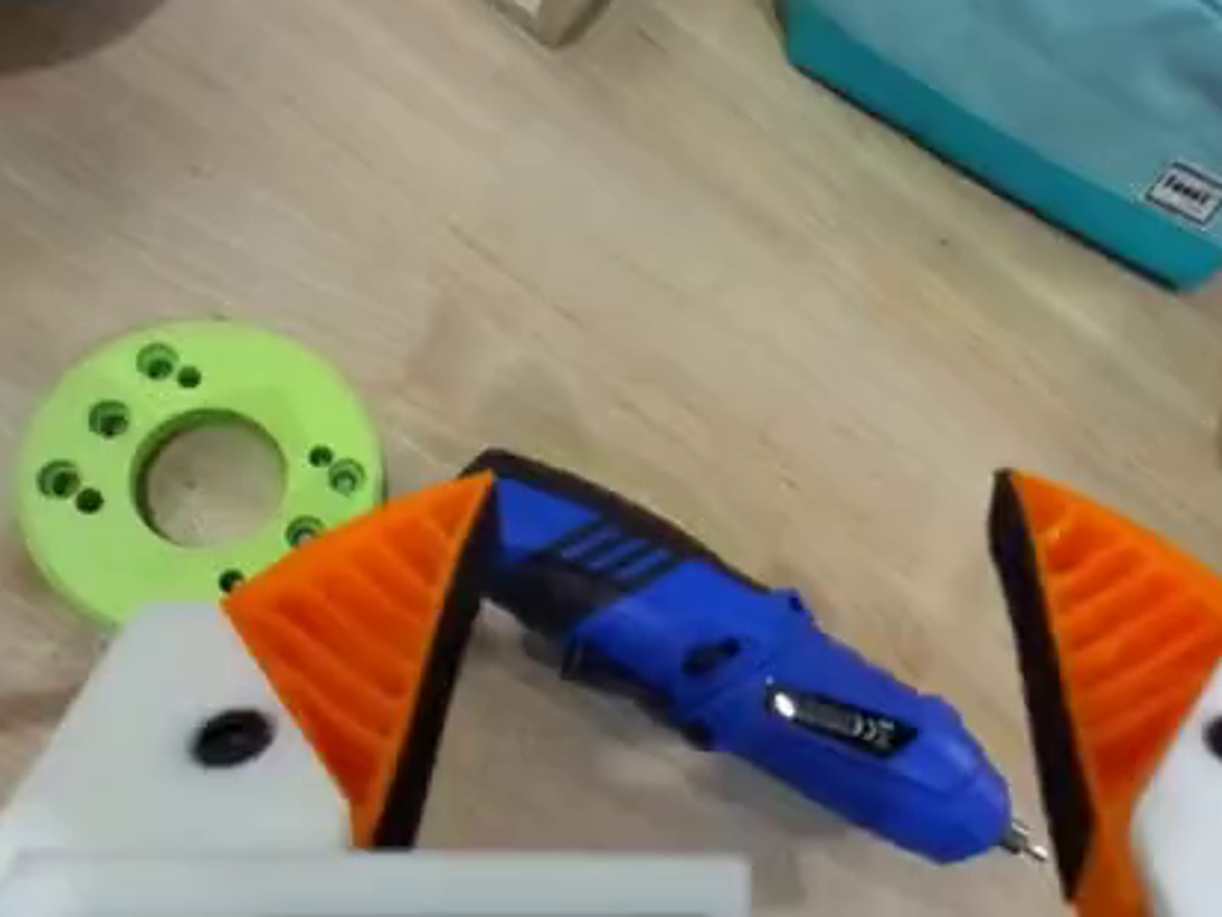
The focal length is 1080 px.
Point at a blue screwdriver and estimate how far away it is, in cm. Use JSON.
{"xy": [667, 631], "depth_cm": 30.8}
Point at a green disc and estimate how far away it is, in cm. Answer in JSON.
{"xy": [181, 377], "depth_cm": 29.1}
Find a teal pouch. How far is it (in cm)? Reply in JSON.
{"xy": [1063, 45], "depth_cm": 37.8}
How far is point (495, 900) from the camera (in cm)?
9.5
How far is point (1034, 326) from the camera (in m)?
0.429
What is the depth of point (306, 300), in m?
0.326
